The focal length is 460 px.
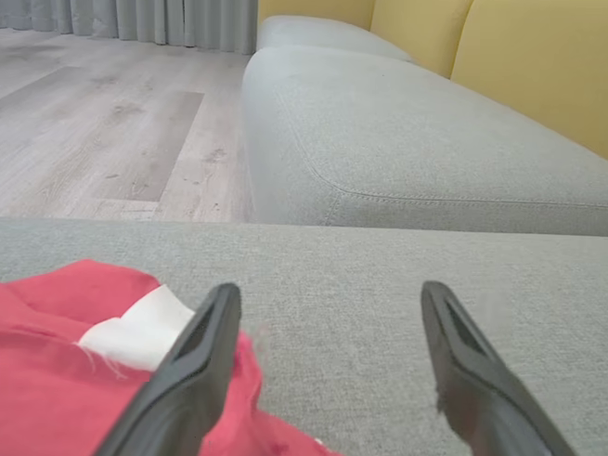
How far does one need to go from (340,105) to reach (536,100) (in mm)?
569

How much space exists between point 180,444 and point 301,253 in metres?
0.236

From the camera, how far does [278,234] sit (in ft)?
1.076

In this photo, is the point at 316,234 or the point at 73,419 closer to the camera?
the point at 73,419

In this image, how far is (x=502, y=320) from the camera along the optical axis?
0.244 metres

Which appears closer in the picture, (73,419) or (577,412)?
(73,419)

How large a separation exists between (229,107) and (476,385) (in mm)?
2068

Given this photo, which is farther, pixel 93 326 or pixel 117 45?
pixel 117 45

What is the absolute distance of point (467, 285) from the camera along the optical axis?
0.278 meters

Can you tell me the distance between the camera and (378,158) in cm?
57.8

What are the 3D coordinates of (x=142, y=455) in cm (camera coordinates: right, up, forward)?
(-2.2, -3.2, 6.2)

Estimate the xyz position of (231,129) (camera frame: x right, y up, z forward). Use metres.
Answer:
(-0.271, 0.371, 1.770)

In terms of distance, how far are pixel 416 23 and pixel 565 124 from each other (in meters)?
1.108

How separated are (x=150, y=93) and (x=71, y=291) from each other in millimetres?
2107

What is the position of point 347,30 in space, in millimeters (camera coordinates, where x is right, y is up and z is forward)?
(208, 924, 2180)

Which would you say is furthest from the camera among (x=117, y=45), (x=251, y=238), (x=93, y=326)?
(x=117, y=45)

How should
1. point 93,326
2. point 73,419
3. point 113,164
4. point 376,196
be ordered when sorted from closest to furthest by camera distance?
point 73,419 → point 93,326 → point 376,196 → point 113,164

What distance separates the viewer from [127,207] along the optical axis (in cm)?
111.8

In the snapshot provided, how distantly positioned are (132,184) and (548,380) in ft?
3.927

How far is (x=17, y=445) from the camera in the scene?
11.2 centimetres

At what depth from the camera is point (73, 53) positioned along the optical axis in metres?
2.691

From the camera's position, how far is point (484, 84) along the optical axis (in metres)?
1.316

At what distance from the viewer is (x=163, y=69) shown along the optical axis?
2.609 metres
